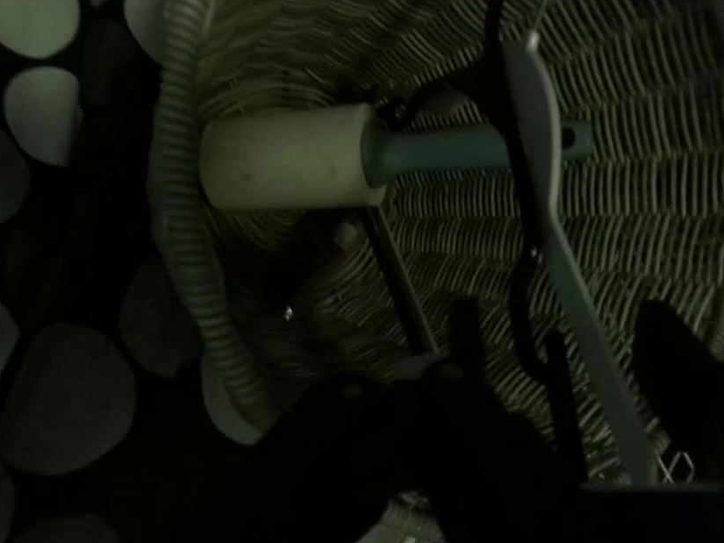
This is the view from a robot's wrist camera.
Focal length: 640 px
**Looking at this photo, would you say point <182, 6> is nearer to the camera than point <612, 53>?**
Yes.

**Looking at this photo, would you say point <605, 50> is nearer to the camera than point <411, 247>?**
Yes.

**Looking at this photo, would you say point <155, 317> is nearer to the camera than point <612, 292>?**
No.

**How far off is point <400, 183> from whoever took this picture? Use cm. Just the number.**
51.0

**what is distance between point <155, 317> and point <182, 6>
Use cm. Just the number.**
28.1

